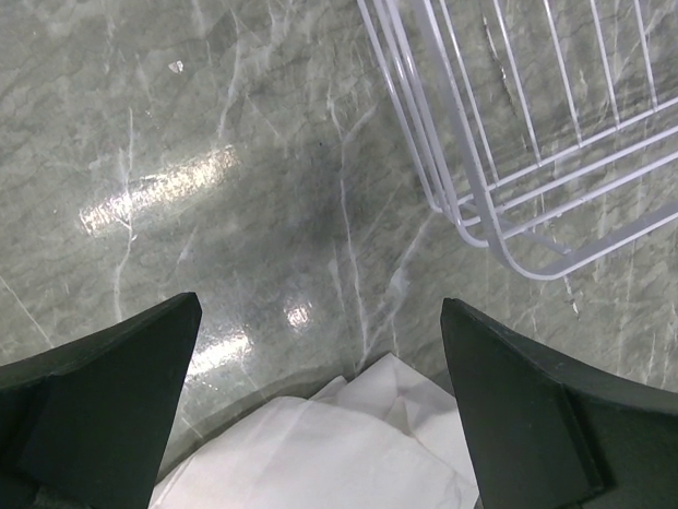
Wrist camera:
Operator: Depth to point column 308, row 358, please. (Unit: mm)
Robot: 273
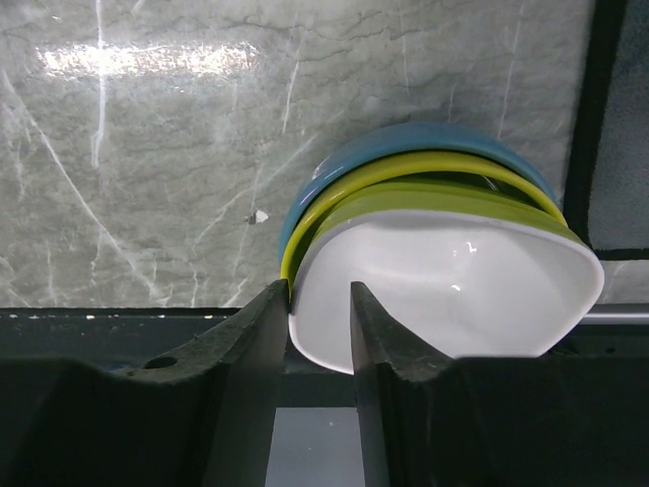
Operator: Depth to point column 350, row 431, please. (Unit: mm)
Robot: 364
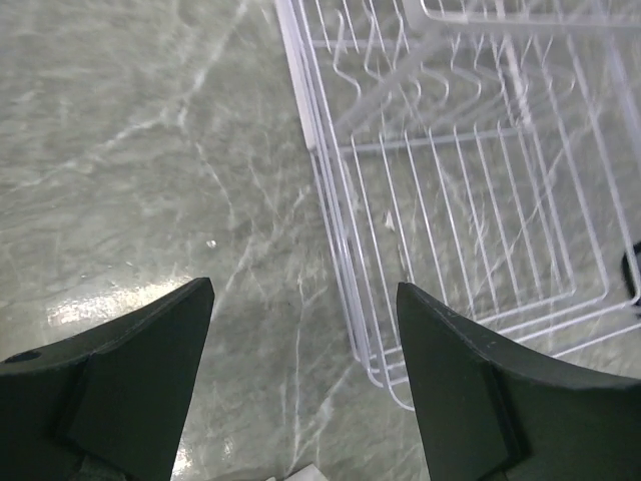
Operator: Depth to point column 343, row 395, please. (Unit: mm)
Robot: 361
